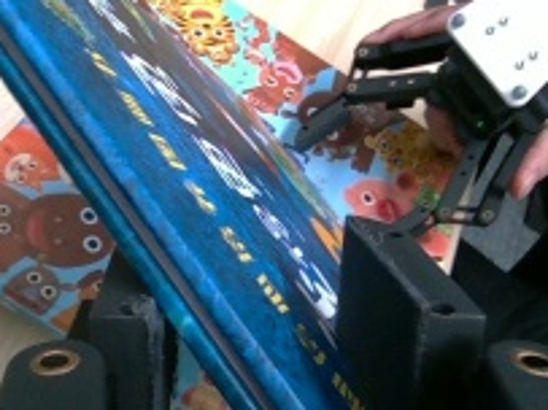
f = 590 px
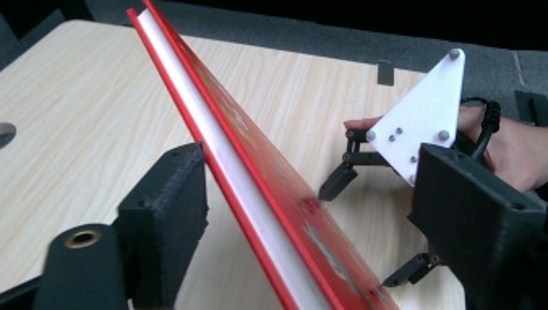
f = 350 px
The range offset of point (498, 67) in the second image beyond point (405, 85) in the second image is 106.8 cm.
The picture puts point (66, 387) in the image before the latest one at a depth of 6.1 cm.
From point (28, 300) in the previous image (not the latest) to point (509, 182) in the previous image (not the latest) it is 25.7 cm.
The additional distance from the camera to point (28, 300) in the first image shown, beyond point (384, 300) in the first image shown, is 17.2 cm.
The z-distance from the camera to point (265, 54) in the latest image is 50.6 cm.
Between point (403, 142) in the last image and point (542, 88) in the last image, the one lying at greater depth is point (542, 88) in the last image.
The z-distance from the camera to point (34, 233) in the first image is 27.5 cm.
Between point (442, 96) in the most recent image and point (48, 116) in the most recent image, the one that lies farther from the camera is point (48, 116) in the most recent image.
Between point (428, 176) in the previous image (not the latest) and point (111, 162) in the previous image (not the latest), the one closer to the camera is point (111, 162) in the previous image (not the latest).
